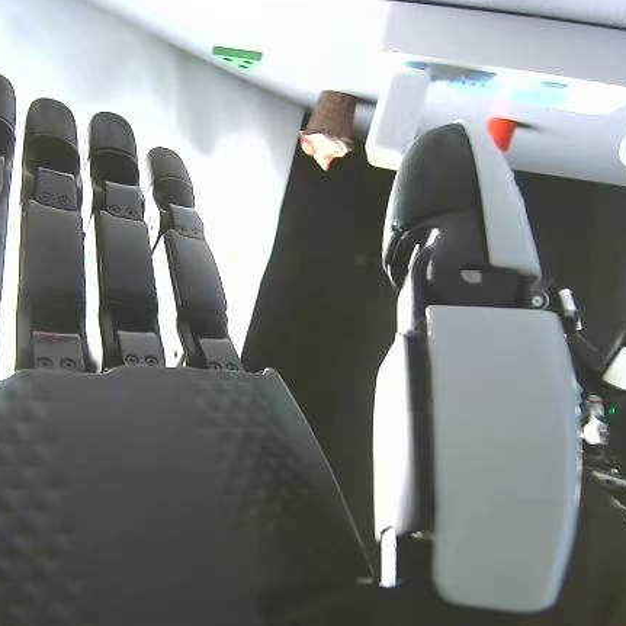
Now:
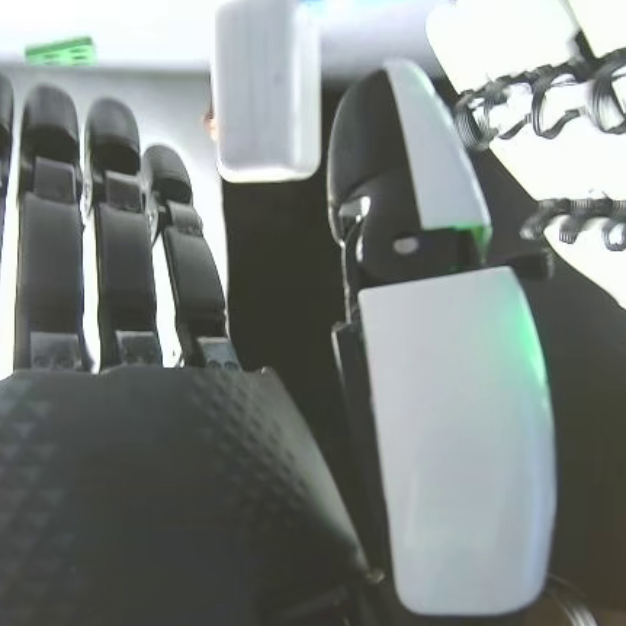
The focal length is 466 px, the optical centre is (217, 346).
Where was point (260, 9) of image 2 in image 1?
[411, 79]
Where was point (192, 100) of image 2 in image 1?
[284, 121]
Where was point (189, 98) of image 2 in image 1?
[283, 118]
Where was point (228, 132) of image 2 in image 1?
[380, 130]
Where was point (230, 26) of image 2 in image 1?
[395, 82]
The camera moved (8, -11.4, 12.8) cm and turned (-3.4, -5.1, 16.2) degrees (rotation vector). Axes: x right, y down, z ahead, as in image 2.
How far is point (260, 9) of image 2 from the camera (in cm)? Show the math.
In image 1: (411, 79)
Lens distortion: too large to triangulate
Depth by eye ≈ 13.9 cm
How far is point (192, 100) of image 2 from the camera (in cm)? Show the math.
In image 1: (284, 121)
Lens distortion: small
Corrected for the turn = (284, 121) rotated by (3.4, 5.1, -16.2) degrees = (256, 67)
Disparity in x = 256 - 192 = 64 px
Pixels from centre = 256 - 217 = 39 px
Depth = (focal length * move right - pixels from centre * move ahead) / disparity = (466 * 8 - 39 * 12.8) / 64 = (3728 - 499.2) / 64 = 3228.8 / 64 = 50.5 cm
